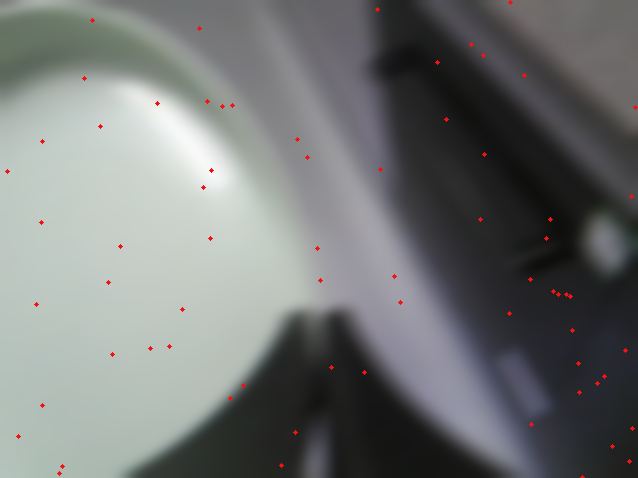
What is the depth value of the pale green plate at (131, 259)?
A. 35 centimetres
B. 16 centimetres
B. 16 centimetres
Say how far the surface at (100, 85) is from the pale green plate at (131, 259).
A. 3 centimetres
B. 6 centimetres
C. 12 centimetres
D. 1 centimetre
B. 6 centimetres
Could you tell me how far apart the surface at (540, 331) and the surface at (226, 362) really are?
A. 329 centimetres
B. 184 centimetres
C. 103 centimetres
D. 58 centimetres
D. 58 centimetres
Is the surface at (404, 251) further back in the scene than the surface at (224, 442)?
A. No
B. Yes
B. Yes
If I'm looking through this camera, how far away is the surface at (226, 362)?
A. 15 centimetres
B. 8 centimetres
A. 15 centimetres
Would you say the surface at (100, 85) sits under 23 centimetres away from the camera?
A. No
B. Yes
B. Yes
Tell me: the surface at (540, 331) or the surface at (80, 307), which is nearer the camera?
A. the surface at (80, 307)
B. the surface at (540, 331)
A. the surface at (80, 307)
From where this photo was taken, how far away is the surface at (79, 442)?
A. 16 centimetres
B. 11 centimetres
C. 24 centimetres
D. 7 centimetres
A. 16 centimetres
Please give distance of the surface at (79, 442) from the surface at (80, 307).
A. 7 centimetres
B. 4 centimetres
B. 4 centimetres
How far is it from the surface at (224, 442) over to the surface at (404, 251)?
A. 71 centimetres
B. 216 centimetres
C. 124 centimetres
C. 124 centimetres
